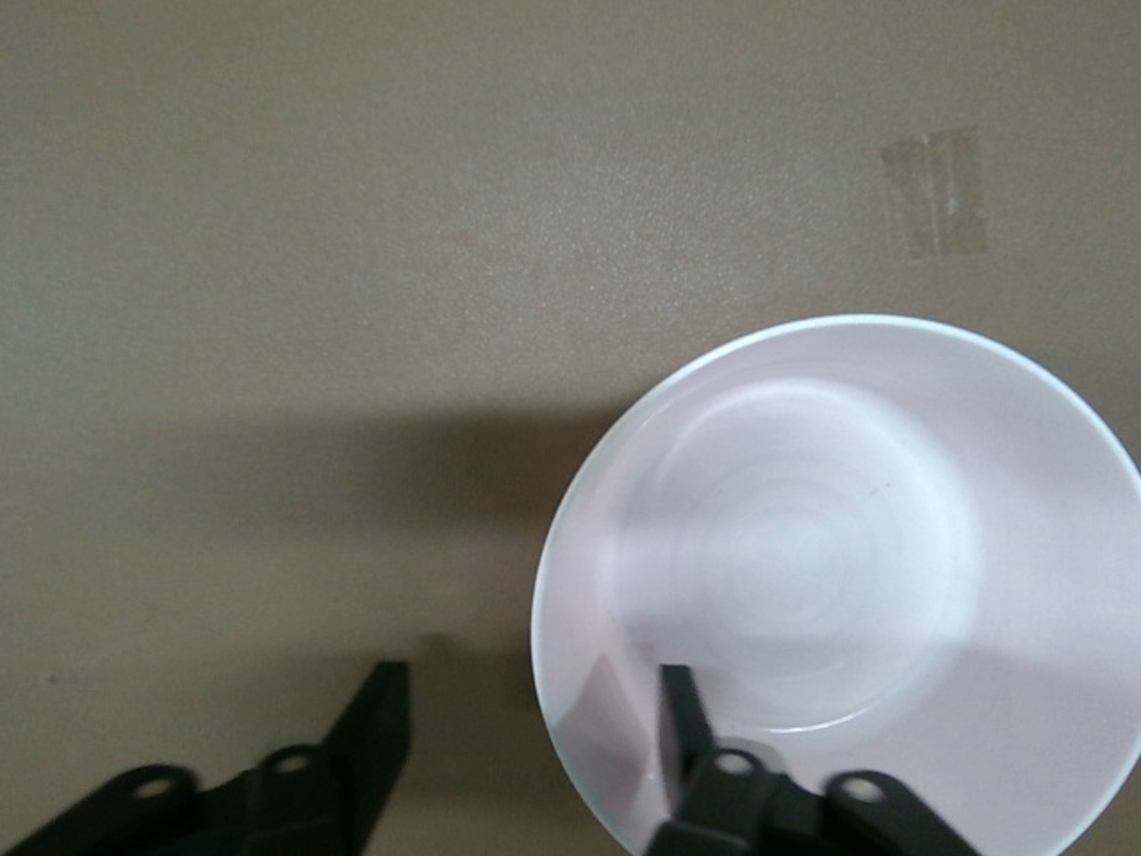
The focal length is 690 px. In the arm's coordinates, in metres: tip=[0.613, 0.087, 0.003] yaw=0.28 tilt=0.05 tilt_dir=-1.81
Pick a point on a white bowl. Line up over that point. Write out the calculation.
White bowl: at (865, 518)
Spot straight below the gripper: (537, 670)
Error right in the image: about 0.081 m
Error up in the image: about 0.040 m
Image right, in the arm's axes = (cos(yaw), sin(yaw)) = (cos(0.28), sin(0.28)) = (0.961, 0.276)
Image up, in the arm's axes = (-sin(yaw), cos(yaw)) = (-0.276, 0.961)
Move = error right * image right + error up * image up = 0.081 * (0.961, 0.276) + 0.040 * (-0.276, 0.961) = (0.067, 0.061) m
New position = tip + move = (0.613, 0.087) + (0.067, 0.061) = (0.680, 0.148) m
Distance to move = sqrt(0.067^2 + 0.061^2) = 0.091 m
Lined up to begin with (within 0.02 m)? 0.091 >= 0.02, so no
